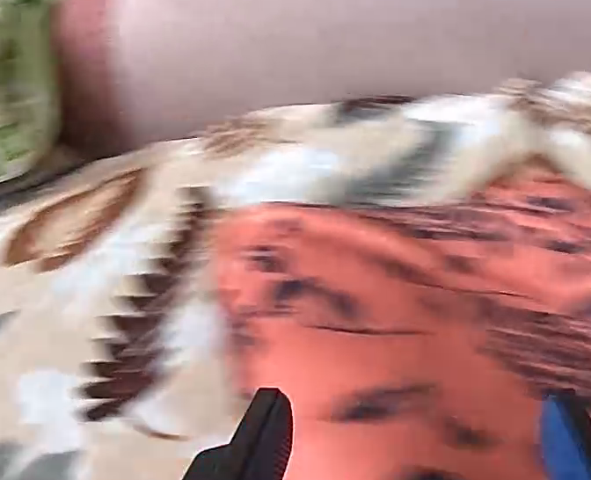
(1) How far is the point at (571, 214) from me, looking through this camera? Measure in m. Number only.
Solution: 0.265
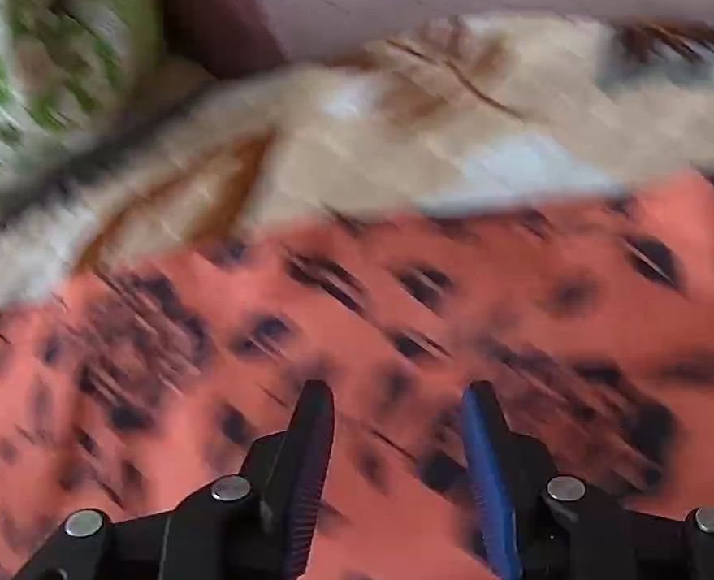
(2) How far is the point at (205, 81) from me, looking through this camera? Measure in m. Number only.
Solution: 0.342
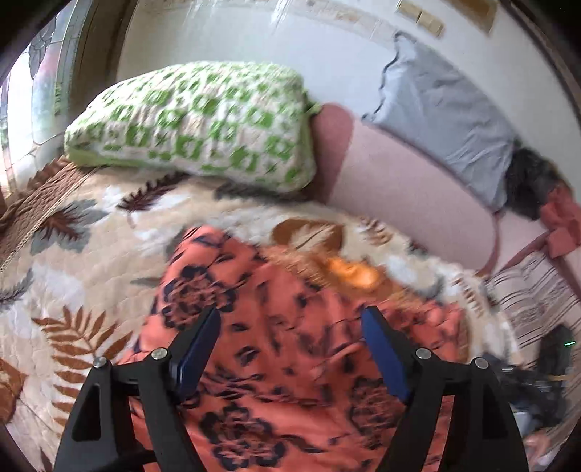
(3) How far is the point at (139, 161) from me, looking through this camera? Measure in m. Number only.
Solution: 0.290
